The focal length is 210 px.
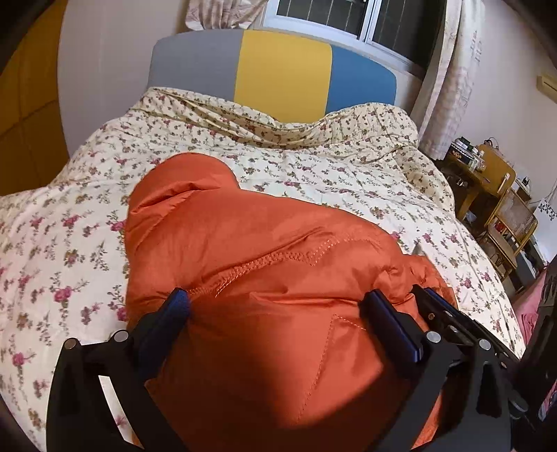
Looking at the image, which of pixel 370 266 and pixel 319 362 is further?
pixel 370 266

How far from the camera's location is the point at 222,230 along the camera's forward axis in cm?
11.3

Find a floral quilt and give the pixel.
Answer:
(70, 226)

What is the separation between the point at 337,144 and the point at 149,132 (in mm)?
743

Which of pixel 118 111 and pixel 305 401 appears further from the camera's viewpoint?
pixel 118 111

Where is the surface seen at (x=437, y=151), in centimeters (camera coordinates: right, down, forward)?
(98.8, -50.3, 98.9)

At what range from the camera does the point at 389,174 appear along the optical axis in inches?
24.08

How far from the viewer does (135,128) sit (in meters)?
0.525

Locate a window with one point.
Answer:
[348,17]

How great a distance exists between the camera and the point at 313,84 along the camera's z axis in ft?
2.340

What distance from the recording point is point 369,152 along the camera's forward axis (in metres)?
0.820

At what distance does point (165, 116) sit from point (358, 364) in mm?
907

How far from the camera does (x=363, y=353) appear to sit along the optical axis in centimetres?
8.1

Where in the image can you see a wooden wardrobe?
(24, 115)

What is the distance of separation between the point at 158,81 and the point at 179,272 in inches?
35.64

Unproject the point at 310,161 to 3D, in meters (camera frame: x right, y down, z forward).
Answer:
(0.088, -0.200, 0.572)

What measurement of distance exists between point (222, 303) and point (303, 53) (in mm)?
946

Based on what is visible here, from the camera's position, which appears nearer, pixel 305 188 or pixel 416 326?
pixel 416 326

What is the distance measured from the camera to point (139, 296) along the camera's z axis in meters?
0.102

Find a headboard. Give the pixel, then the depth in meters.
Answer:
[278,76], 0.678 meters

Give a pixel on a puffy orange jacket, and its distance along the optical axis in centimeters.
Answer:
(264, 278), 9.6 centimeters

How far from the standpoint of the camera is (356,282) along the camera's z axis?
0.337ft
